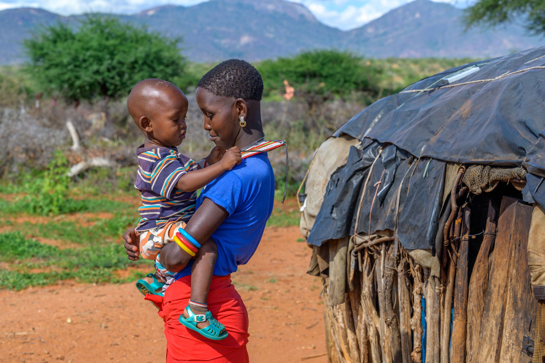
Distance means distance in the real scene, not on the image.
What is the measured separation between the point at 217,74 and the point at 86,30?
56.9 ft

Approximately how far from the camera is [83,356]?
394cm

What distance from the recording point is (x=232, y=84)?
1.67 m

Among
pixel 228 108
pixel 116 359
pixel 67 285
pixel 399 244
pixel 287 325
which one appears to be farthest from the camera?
pixel 67 285

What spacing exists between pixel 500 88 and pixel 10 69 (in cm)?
4581

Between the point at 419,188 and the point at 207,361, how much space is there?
1.53 metres

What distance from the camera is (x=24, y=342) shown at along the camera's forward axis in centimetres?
410

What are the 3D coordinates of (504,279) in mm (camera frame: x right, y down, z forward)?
(1214, 514, 2178)

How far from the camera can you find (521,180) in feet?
6.33

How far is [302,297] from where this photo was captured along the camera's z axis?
5.39 m

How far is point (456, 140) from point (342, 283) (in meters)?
1.36

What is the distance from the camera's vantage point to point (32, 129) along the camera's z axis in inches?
416

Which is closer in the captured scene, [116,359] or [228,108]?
[228,108]

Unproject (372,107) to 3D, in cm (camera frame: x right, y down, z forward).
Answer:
(83, -61, 344)

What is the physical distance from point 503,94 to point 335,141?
150cm

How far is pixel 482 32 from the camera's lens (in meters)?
15.3

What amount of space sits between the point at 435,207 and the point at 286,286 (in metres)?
3.69

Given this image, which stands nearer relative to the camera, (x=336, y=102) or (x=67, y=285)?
(x=67, y=285)

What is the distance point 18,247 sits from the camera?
253 inches

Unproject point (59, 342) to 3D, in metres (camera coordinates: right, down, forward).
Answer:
(-2.13, 1.60, 4.15)

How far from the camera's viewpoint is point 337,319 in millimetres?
3359

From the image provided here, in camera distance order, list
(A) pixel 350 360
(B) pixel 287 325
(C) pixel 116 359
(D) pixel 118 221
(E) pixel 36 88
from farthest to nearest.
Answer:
(E) pixel 36 88 → (D) pixel 118 221 → (B) pixel 287 325 → (C) pixel 116 359 → (A) pixel 350 360

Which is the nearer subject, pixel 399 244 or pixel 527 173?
pixel 527 173
